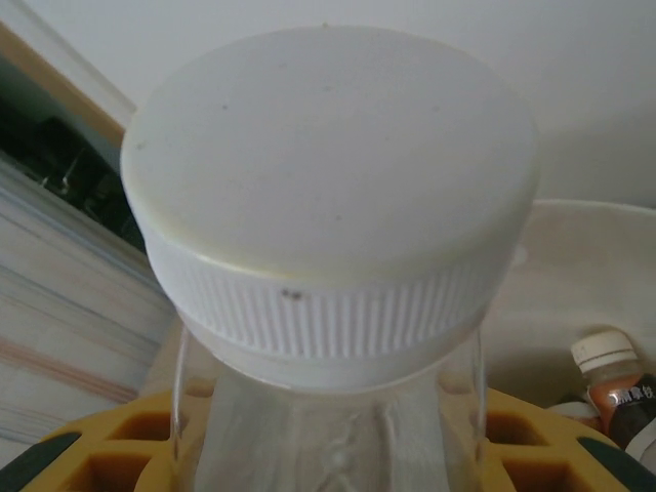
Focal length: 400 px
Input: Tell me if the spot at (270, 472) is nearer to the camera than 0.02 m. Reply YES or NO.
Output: NO
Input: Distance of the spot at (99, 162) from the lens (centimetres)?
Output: 351.1 cm
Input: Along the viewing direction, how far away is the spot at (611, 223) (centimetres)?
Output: 18.5 cm
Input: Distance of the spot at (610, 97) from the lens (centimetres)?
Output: 37.3 cm
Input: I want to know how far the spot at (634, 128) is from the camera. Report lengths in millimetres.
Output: 392 mm
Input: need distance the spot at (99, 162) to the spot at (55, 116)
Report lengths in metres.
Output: 0.469 m
